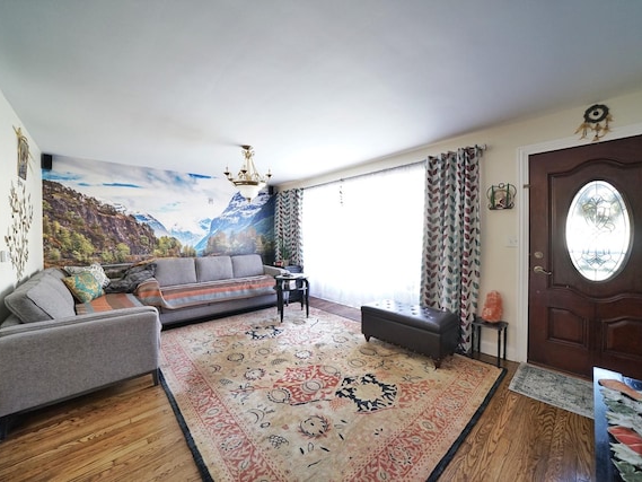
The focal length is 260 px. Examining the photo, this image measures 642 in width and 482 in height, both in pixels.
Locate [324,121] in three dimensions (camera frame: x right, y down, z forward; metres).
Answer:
(0.04, -1.20, 2.62)

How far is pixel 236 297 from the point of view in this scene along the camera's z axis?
4164 millimetres

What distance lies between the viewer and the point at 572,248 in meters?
2.32

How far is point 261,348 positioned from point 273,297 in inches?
69.0

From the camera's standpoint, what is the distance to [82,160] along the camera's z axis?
3984mm

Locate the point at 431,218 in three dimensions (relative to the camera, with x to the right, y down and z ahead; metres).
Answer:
(1.37, -0.28, 3.17)

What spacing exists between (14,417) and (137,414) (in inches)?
28.7

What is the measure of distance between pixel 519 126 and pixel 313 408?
3.20m

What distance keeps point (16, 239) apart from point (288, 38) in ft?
9.66

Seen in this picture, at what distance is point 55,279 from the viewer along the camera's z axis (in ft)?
9.87

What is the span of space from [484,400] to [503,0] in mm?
2537

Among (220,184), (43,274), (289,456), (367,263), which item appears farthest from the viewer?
(220,184)

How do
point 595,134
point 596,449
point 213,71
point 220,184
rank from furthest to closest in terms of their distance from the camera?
point 220,184
point 595,134
point 213,71
point 596,449

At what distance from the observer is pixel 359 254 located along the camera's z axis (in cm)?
436

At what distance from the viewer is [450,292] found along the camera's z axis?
9.54 feet

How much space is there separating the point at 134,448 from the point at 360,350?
1988 millimetres

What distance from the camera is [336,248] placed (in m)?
4.77

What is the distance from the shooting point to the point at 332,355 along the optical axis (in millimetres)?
2751

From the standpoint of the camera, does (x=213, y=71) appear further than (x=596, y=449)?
Yes

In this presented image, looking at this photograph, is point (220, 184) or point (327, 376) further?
point (220, 184)

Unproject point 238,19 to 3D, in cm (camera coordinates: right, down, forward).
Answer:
(-42, -114, 136)

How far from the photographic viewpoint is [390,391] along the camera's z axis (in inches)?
83.4

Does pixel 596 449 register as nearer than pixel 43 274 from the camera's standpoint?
Yes
